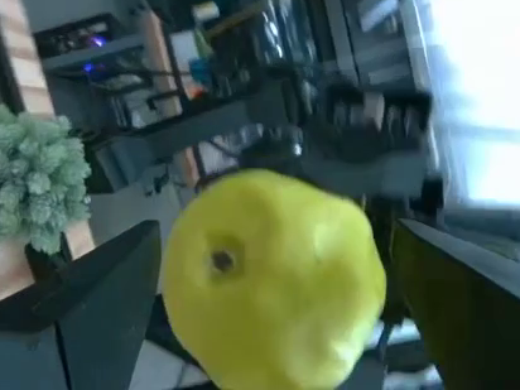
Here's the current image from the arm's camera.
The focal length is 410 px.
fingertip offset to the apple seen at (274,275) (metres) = 0.003 left, 0.003 down, 0.013 back
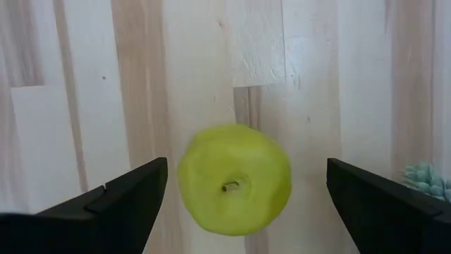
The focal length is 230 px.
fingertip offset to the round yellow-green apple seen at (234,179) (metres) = 0.006 left, 0.015 down, 0.012 forward
